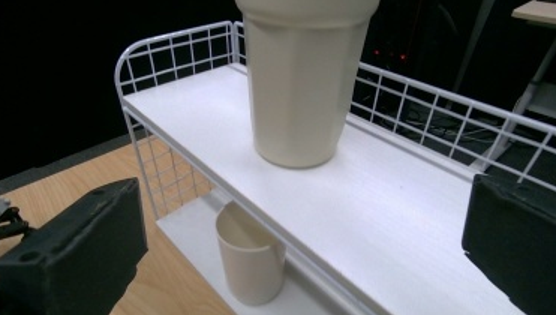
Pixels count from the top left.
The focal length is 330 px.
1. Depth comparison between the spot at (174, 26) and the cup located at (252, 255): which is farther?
the spot at (174, 26)
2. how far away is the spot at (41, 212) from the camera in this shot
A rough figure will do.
approx. 47 centimetres
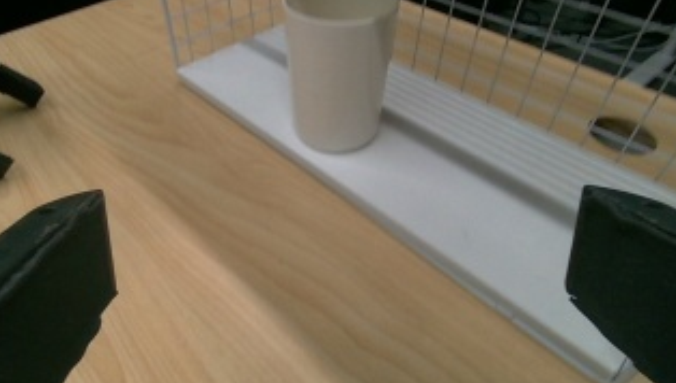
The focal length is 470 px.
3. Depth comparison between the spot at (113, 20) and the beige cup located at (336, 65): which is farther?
the spot at (113, 20)
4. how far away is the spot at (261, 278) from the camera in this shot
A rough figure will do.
approx. 28 centimetres
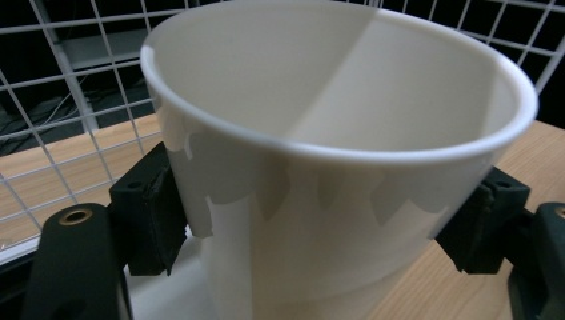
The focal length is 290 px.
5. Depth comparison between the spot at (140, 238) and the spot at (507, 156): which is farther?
the spot at (507, 156)
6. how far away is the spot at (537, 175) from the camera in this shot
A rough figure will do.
approx. 28 centimetres
